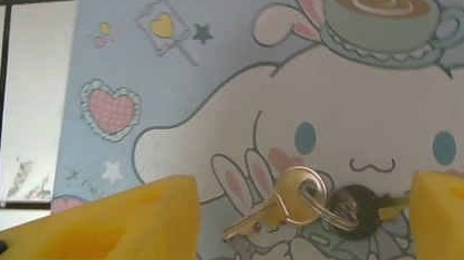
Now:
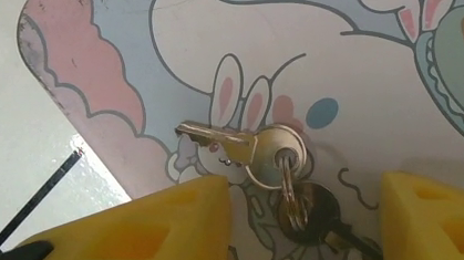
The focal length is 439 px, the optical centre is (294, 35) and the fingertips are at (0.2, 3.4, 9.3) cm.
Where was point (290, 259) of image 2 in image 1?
[372, 253]
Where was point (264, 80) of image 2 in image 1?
[250, 152]
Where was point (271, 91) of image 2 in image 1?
[261, 154]
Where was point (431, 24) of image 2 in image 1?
[320, 19]
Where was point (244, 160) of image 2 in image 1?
[283, 216]
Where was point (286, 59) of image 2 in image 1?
[251, 124]
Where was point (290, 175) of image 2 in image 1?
[317, 199]
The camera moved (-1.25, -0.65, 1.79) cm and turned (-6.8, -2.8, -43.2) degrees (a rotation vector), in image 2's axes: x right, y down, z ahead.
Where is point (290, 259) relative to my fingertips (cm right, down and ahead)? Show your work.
In image 1: (372, 253)
Lens distortion: small
Without the rotation = (372, 253) rotated by (6.8, 2.8, 43.2) degrees = (243, 198)
Shift in y = 198 - 259 = -61 px
Pixels from centre = 198 - 35 = 163 px
Depth = (focal length · move down - pixels from centre · move ahead) / shift = (439 · (-0.65) - 163 · 1.79) / (-61) = (-285.35 - 291.77) / (-61) = -577.12 / (-61) = 9.5 cm
Right of the camera = (x - centre x) · depth / focal length = (290 - 294) · 9.5 / 439 = -0.1 cm
Down from the camera = (y - centre y) · depth / focal length = (259 - 35) · 9.5 / 439 = 4.8 cm
Offset = (right, down, depth) - fingertips = (-0.1, 4.8, 9.5) - (0.2, 3.4, 9.3) = (-0.3, 1.4, 0.2) cm
If I closed now, would that point be between the fingertips? maybe
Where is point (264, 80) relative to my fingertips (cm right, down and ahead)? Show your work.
In image 1: (250, 152)
Lens distortion: small
Without the rotation = (250, 152) rotated by (6.8, 2.8, 43.2) degrees = (222, 50)
Shift in x = 222 - 264 = -42 px
Pixels from centre = 222 - 294 = -72 px
Depth = (focal length · move right - pixels from centre · move ahead) / shift = (439 · (-1.25) - (-72) · 1.79) / (-42) = (-548.75 - (-128.88)) / (-42) = -419.87 / (-42) = 10.0 cm
Right of the camera = (x - centre x) · depth / focal length = (264 - 294) · 10.0 / 439 = -0.7 cm
Down from the camera = (y - centre y) · depth / focal length = (80 - 35) · 10.0 / 439 = 1.0 cm
Offset = (right, down, depth) - fingertips = (-0.7, 1.0, 10.0) - (0.2, 3.4, 9.3) = (-0.9, -2.4, 0.7) cm
If I closed now, would that point be between the fingertips? no
